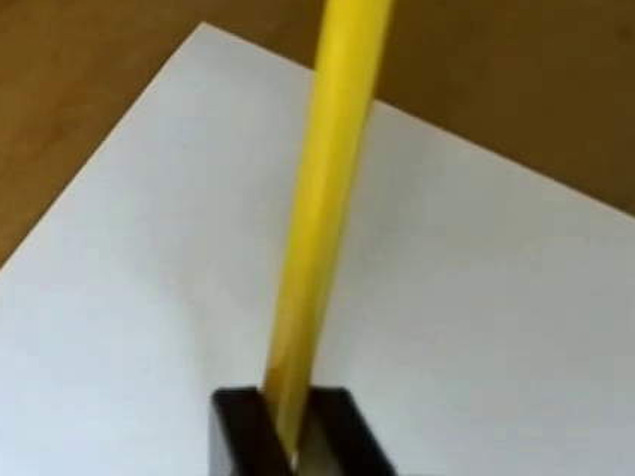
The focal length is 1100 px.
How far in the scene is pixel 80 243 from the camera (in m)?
0.236

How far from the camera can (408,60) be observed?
0.834 ft

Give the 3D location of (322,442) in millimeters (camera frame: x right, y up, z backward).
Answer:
(1, -29, -156)

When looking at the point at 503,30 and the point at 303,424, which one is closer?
the point at 303,424

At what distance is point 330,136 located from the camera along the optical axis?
0.472 ft

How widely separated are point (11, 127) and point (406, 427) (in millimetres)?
114

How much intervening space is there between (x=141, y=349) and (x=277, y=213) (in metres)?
0.041

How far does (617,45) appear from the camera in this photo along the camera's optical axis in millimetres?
254

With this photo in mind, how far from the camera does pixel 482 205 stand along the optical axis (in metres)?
0.236

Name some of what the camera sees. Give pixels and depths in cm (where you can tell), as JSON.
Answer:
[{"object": "yellow pencil", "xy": [339, 105]}, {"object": "paper", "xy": [551, 351], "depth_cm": 22.1}]

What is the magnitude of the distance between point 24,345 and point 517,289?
0.328ft

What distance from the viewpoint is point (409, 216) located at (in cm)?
23.6

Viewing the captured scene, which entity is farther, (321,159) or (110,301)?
(110,301)

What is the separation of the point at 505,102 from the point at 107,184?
0.086m

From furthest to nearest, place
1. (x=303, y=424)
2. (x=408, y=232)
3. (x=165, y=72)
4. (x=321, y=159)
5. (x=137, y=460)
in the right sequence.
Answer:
(x=165, y=72)
(x=408, y=232)
(x=137, y=460)
(x=303, y=424)
(x=321, y=159)

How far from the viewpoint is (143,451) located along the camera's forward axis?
21.3 centimetres

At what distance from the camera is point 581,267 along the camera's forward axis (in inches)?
9.03

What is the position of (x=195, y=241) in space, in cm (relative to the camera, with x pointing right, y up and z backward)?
(-2.6, -0.1, -23.5)
